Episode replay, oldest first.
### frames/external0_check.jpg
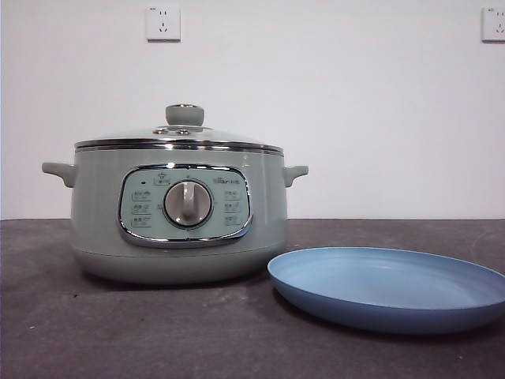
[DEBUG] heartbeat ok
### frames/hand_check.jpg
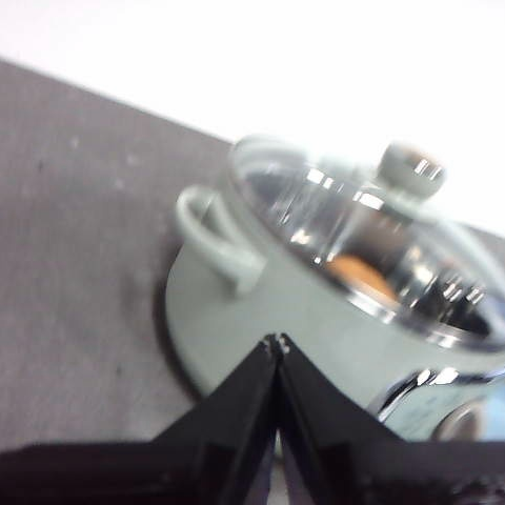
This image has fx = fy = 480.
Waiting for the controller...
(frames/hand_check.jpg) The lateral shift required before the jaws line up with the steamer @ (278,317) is 0.2 cm to the right.
